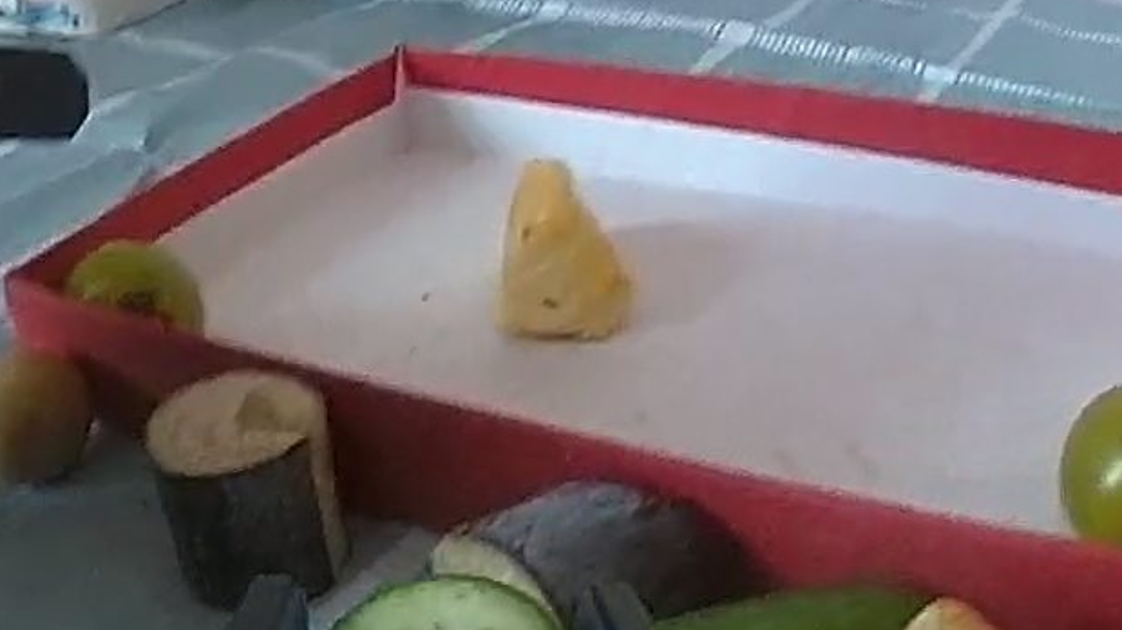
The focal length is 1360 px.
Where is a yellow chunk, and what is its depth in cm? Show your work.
Pixel: (565, 288)
Edges: (564, 337), (569, 170)
Span in the image = sqrt((569 - 564)**2 + (337 - 170)**2) = 167 px
Actual span ~ 4.0 cm
Distance = focal length * actual span / span in the image = 1360 * 4.0 / 167 = 32.6 cm
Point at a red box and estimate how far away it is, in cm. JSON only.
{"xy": [887, 305], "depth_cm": 33.6}
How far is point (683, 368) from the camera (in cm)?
31.7
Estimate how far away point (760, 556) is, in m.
0.223
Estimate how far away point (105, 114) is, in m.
0.513
